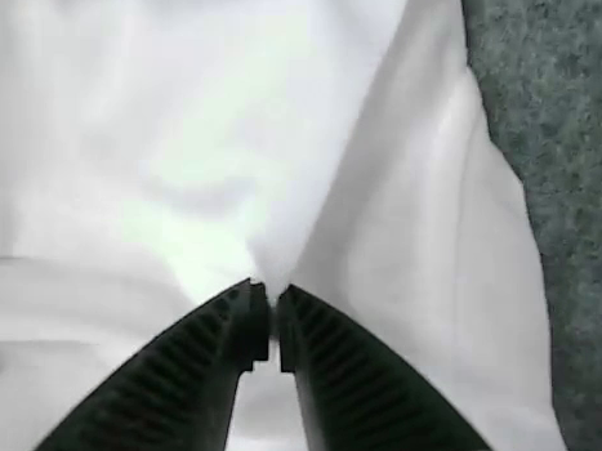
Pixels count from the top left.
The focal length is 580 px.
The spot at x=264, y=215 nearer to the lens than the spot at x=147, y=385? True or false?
false
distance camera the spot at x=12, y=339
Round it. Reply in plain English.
The spot at x=12, y=339 sits about 16 cm away.
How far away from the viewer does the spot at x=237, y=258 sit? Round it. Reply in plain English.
Approximately 15 cm.
